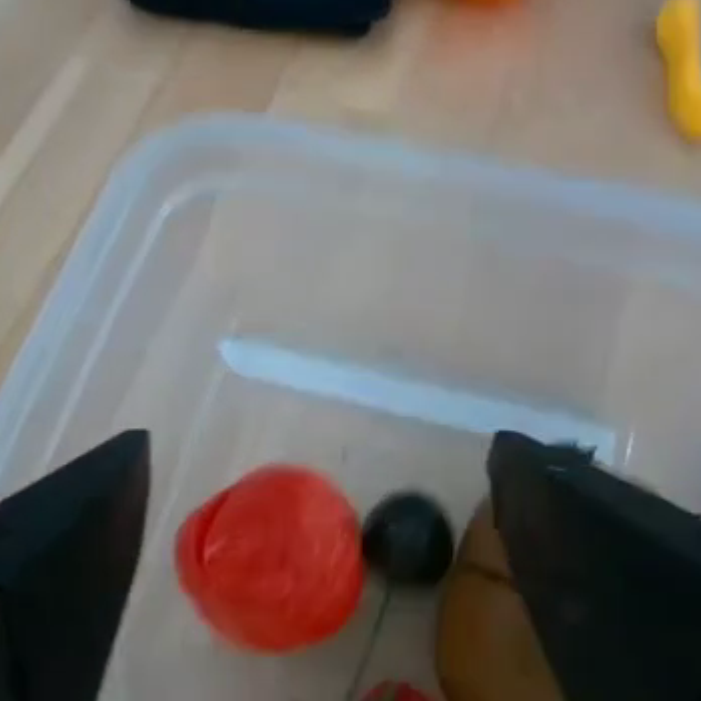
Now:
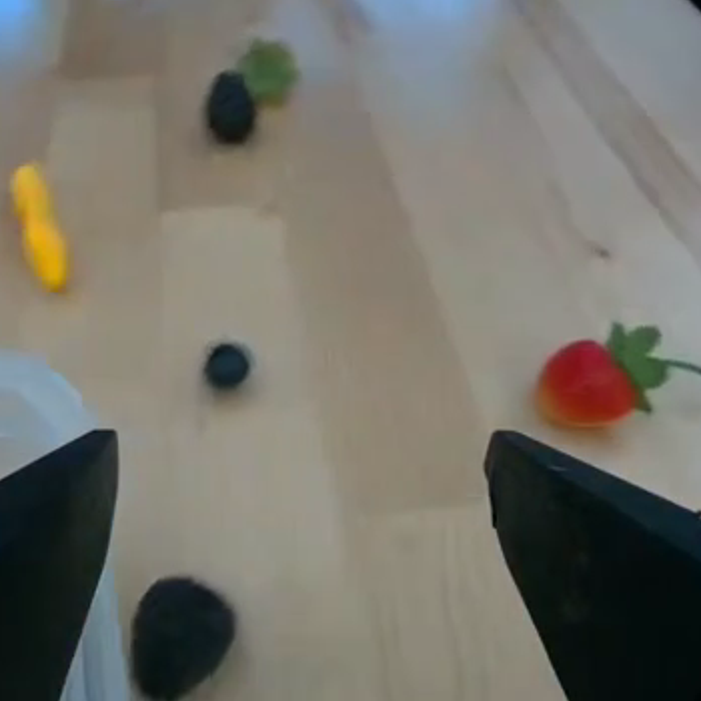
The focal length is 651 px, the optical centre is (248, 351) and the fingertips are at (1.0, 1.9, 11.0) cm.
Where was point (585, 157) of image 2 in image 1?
out of view
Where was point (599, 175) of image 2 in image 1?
out of view
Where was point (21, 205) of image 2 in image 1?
[677, 41]
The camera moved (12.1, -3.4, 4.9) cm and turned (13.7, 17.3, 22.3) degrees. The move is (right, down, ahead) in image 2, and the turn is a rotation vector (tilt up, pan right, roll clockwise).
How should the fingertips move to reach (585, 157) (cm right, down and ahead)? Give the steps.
Match in image 1: out of view, so can't triangulate
Depth ~ 26.1 cm
Right of the camera ~ 13.7 cm
Down from the camera ~ -7.9 cm
Offset = (right, down, depth) - fingertips = (13.7, -7.9, 26.1) - (1.0, 1.9, 11.0) = (12.7, -9.8, 15.1) cm
If I closed now, would that point be between the fingertips? no
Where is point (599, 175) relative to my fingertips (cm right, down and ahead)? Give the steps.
Match in image 1: out of view, so can't triangulate
Depth ~ 25.5 cm
Right of the camera ~ 13.9 cm
Down from the camera ~ -7.0 cm
Offset = (right, down, depth) - fingertips = (13.9, -7.0, 25.5) - (1.0, 1.9, 11.0) = (12.9, -8.9, 14.5) cm
If I closed now, would that point be between the fingertips? no
